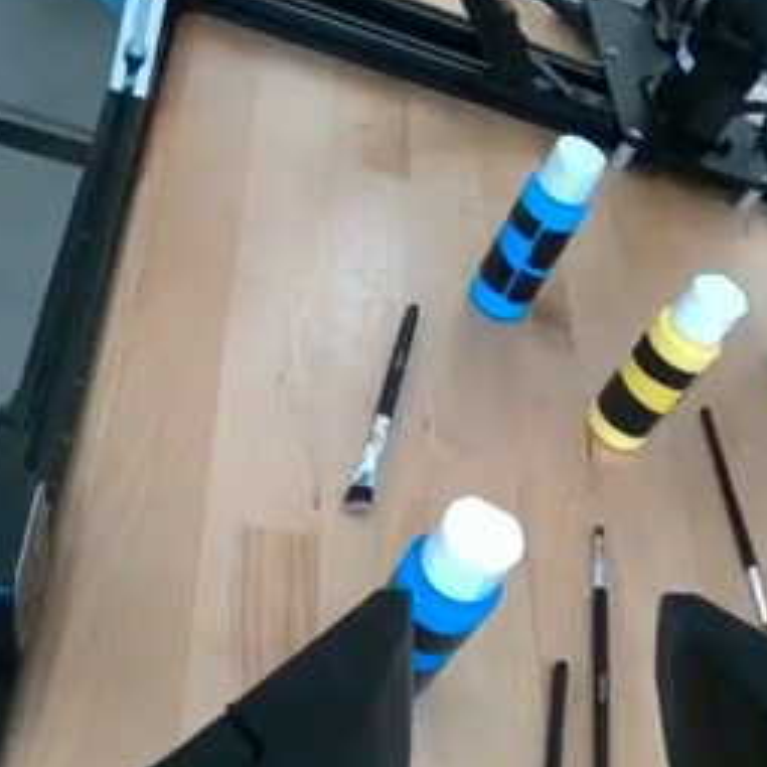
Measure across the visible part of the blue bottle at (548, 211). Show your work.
Real size ≈ 10.3 cm
Edges: (489, 316), (587, 143)
Size in the image = √((587 − 489)² + (316 − 143)²) = 199 px
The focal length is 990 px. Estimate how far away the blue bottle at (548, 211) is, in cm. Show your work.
Depth = focal length × real size / size in the image = 990 × 10.3 / 199 = 51.2 cm
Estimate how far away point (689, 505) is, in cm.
49.7
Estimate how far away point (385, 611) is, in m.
0.099
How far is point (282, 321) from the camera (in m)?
0.465
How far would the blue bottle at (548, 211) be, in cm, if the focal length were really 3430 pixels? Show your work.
Depth = focal length × real size / size in the image = 3430 × 10.3 / 199 = 177.5 cm
